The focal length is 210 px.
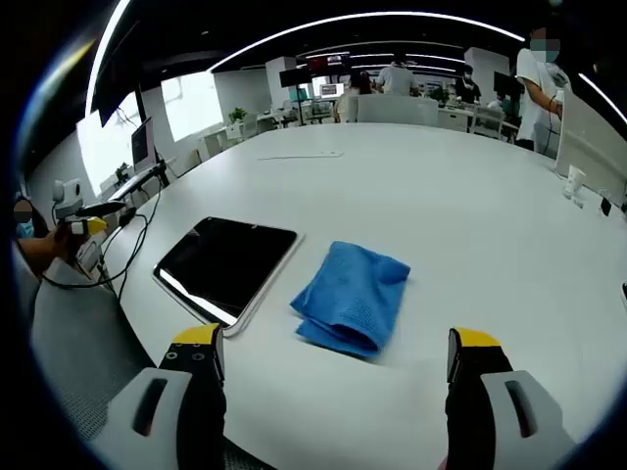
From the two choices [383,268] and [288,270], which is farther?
[288,270]

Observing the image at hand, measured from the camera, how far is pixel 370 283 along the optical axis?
18.0 centimetres

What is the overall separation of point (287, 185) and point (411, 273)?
0.314m

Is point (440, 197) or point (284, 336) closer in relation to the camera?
point (284, 336)

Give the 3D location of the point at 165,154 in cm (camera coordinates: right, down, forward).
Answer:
(-340.0, -180.3, 314.6)

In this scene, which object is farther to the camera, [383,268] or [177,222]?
[177,222]

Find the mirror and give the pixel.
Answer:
(226,266)

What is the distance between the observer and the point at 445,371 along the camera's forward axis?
119 millimetres

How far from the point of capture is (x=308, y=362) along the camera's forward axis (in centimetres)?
14.7

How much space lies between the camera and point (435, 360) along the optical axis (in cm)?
12.9

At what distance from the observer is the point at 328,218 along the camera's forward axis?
0.982ft

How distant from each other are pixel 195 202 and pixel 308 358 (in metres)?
0.486

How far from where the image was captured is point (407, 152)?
0.522m

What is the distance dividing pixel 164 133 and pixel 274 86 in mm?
3386

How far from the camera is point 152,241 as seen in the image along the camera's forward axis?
1.124ft

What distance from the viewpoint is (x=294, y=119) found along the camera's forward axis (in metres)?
3.812

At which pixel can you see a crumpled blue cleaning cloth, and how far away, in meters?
(353, 296), 0.169 meters

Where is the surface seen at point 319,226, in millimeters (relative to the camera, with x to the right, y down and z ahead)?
(-7, -17, 287)

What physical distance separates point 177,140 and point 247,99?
2.347m
